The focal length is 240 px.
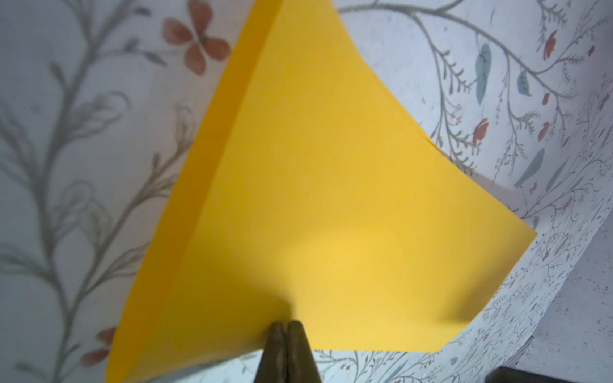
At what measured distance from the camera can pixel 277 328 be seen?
0.09 m

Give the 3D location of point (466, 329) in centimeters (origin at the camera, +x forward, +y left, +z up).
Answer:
(24.8, -15.6, -12.7)

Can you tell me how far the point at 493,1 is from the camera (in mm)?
94

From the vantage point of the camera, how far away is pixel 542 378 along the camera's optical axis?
0.13 m

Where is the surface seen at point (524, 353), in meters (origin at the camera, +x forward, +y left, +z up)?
(0.584, -0.493, -0.345)

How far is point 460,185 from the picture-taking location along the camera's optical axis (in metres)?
0.12

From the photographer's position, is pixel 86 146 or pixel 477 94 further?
pixel 477 94

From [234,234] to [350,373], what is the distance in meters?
0.13

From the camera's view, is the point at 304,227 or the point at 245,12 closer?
the point at 245,12

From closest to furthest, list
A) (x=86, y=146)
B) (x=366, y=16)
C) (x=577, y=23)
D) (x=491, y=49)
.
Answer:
(x=86, y=146)
(x=366, y=16)
(x=491, y=49)
(x=577, y=23)

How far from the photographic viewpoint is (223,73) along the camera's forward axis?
5.3 centimetres

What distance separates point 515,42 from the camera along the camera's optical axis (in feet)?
0.36

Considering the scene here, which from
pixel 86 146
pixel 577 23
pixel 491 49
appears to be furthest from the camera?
pixel 577 23

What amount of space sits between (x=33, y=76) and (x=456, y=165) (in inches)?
5.67

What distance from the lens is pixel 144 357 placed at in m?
0.06

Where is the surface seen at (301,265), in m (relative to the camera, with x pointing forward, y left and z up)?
(0.085, 0.002, -0.024)

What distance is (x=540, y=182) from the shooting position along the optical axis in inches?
7.83

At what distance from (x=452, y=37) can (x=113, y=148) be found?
0.11m

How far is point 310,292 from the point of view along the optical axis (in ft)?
0.31

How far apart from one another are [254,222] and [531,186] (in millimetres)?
218

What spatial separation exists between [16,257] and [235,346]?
6.4 cm

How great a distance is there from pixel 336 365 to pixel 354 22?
14.6cm

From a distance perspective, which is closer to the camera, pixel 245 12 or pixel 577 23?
pixel 245 12
